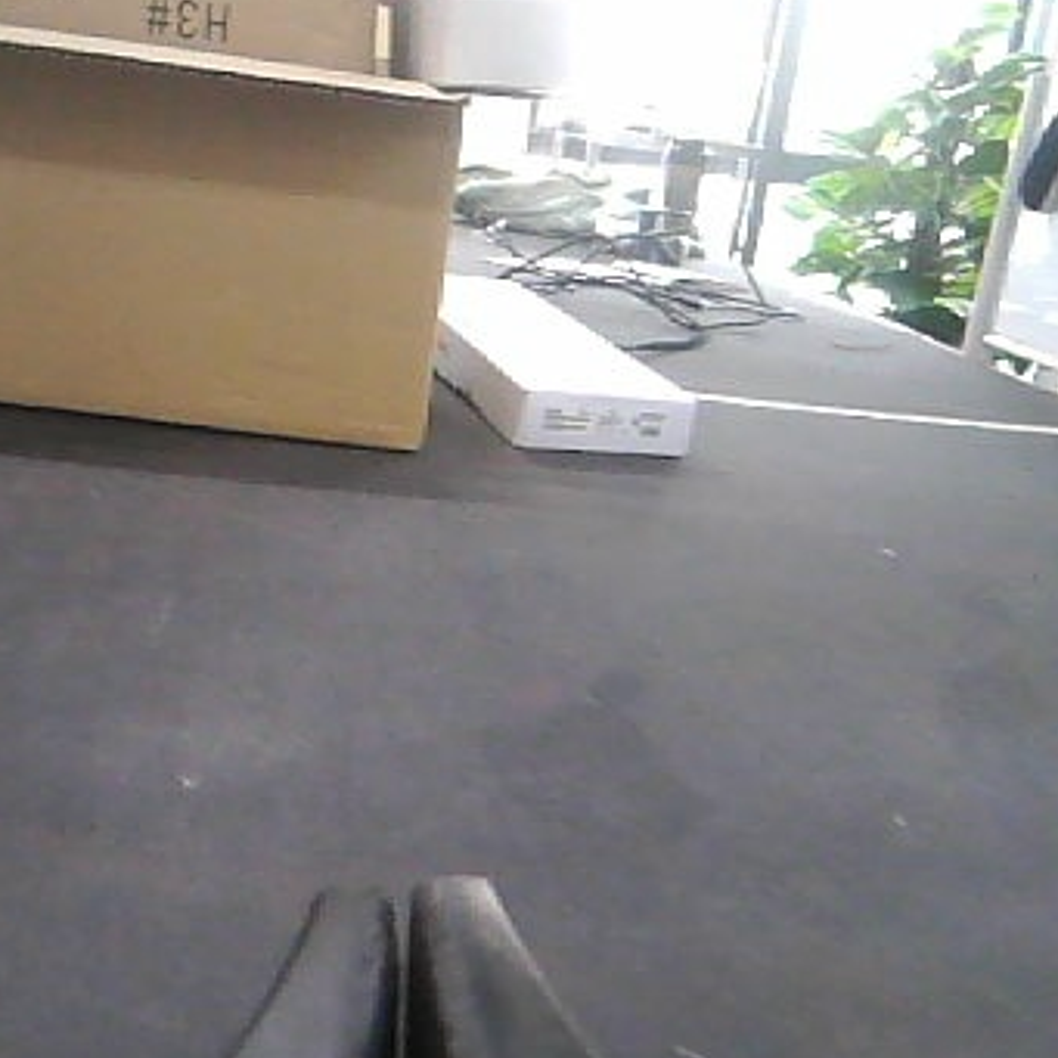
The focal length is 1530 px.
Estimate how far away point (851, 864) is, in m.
0.559
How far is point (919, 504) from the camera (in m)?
1.111
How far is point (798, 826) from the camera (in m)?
0.583
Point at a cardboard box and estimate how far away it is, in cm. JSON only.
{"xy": [20, 215], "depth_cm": 100.0}
